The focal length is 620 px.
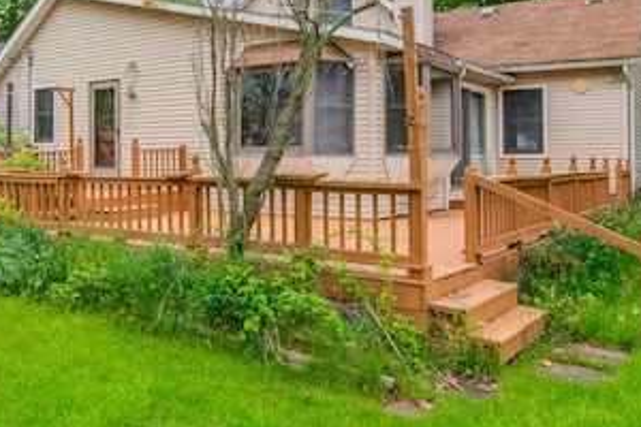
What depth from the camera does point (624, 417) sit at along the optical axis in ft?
12.4

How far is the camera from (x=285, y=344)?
4400mm

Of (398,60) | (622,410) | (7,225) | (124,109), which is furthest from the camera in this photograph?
(124,109)

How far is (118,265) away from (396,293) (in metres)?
2.22

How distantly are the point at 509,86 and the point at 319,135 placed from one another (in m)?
5.59

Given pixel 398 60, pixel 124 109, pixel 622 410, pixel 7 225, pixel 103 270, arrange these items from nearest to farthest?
pixel 622 410, pixel 103 270, pixel 7 225, pixel 398 60, pixel 124 109

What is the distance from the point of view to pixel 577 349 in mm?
5057

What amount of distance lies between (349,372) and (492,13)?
12231 millimetres

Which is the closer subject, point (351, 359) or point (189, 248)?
point (351, 359)

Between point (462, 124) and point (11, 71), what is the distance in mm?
9257

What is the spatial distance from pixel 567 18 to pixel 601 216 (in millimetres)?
6290

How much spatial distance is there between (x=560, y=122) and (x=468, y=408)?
379 inches

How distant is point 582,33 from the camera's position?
40.5ft

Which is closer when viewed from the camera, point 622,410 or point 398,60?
point 622,410

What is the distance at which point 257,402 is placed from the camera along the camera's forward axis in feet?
12.0

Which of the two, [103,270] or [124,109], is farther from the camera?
[124,109]

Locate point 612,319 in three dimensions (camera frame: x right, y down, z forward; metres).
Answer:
(2.29, 0.81, 5.43)

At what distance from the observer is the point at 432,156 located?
339 inches

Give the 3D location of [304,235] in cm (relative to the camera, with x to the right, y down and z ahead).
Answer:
(-14, 16, 482)

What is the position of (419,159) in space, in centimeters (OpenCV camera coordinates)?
(68, -40, 447)

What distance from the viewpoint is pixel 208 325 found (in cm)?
457

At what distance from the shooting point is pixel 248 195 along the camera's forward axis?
480 centimetres

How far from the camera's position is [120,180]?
584 cm
